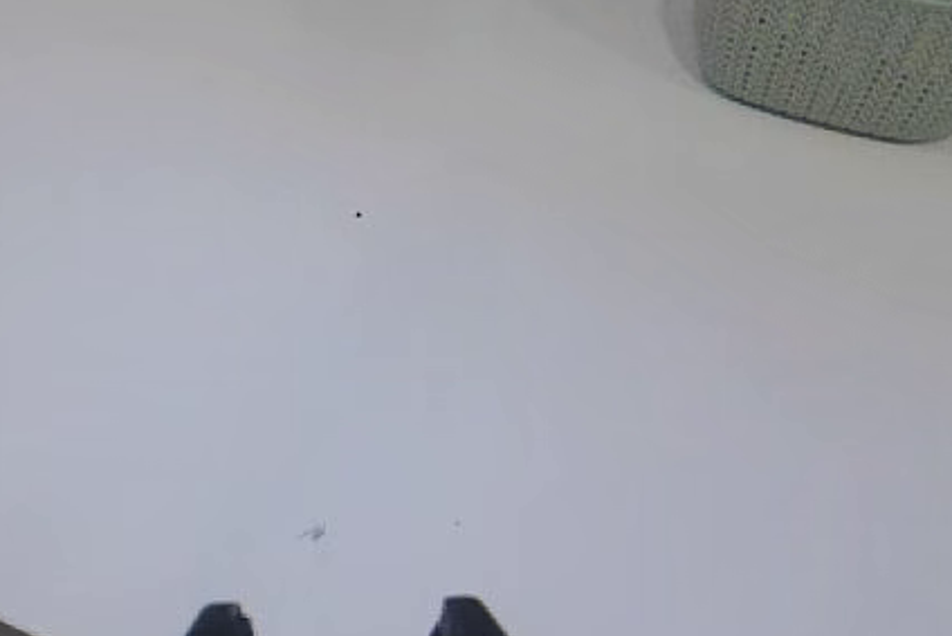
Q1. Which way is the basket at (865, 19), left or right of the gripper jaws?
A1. Right, as far as I can tell.

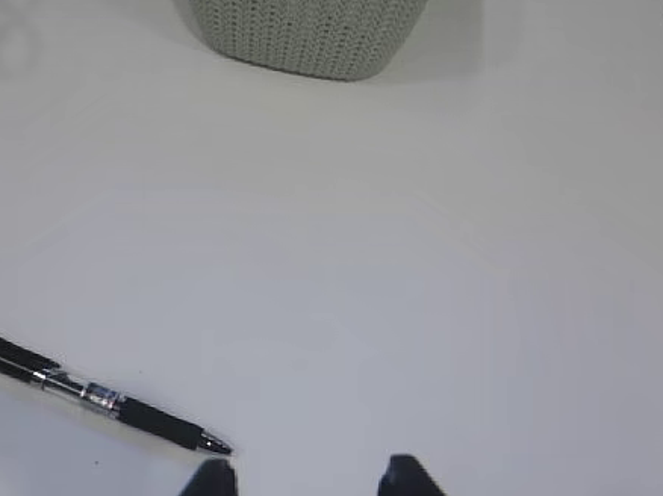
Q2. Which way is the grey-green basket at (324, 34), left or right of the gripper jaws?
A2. Right, as far as I can tell.

